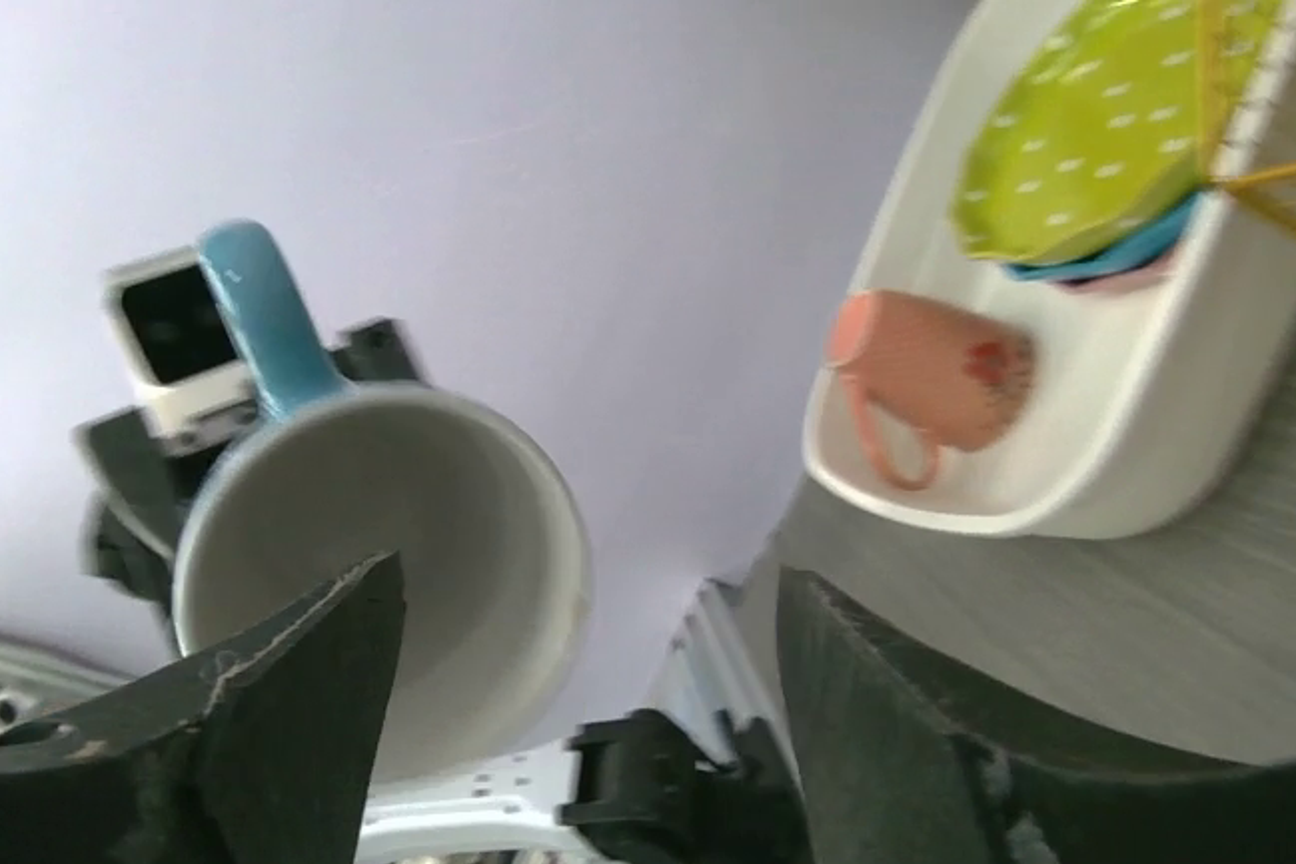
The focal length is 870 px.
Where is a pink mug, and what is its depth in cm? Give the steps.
Pixel: (931, 364)
Edges: (825, 358), (1008, 427)
Apparent size = √((1008 − 825)² + (427 − 358)²) = 196 px
Real size ≈ 11.3 cm
Distance from the camera = focal length × real size ÷ apparent size = 870 × 11.3 ÷ 196 = 50.2 cm
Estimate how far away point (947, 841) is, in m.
0.075
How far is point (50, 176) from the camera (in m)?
0.668
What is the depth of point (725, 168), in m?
0.723
